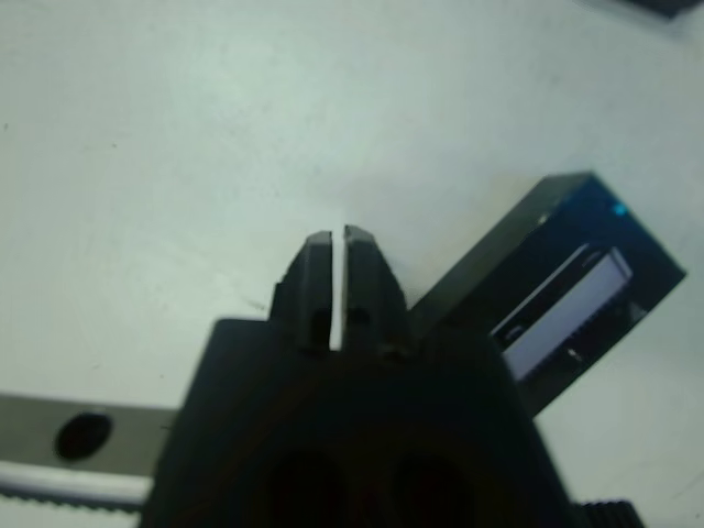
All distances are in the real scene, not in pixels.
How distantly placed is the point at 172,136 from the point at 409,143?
0.096 metres

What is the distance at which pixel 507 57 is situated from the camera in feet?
0.406

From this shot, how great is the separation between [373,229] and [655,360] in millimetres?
145

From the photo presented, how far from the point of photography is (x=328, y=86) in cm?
12.7

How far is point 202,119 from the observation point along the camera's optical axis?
13.0cm

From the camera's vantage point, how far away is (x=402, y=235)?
13.6cm

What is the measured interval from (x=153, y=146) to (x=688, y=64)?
21.9 cm

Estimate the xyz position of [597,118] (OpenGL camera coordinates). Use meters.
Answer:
(0.104, 0.059, -0.126)

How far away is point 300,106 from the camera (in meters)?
0.129

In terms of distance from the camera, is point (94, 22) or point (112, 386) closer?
point (94, 22)

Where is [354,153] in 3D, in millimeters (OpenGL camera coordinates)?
(8, 46, -131)

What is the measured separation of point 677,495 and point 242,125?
289mm

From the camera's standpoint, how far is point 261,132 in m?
0.130

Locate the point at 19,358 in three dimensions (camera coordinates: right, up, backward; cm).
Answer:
(-14.9, -4.3, -14.9)

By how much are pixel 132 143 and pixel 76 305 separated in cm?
7.6

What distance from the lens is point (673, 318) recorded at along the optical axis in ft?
0.464

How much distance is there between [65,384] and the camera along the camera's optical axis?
0.495 feet

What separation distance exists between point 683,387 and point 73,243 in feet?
0.945

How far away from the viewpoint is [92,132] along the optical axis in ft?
0.431
